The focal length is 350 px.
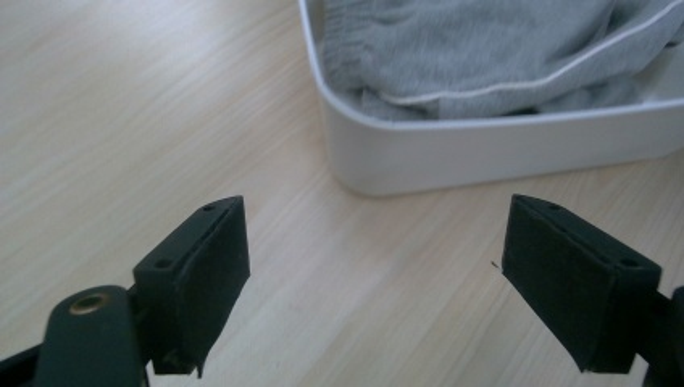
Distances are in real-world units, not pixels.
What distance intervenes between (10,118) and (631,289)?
0.370 m

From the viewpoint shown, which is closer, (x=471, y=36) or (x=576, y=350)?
(x=576, y=350)

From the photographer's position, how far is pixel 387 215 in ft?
0.786

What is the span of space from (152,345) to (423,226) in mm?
194

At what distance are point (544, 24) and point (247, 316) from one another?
0.249m

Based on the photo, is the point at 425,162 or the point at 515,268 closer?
the point at 515,268

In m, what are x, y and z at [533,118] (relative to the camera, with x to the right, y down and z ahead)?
(0.100, -0.040, 0.183)

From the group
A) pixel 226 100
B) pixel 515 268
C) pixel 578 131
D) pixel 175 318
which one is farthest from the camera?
pixel 226 100

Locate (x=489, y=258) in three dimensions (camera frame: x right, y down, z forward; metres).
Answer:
(0.097, 0.043, 0.229)

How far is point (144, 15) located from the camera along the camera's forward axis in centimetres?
31.1

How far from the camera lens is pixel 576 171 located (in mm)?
258

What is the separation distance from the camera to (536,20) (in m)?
0.207

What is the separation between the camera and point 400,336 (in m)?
0.208

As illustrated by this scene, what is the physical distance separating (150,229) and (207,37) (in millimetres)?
175

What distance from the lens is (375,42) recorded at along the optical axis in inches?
8.59

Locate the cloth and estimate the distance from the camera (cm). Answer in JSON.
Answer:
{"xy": [484, 55], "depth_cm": 20.8}

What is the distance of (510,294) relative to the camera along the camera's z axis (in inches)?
8.66

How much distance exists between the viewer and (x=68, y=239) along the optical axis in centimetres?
22.6
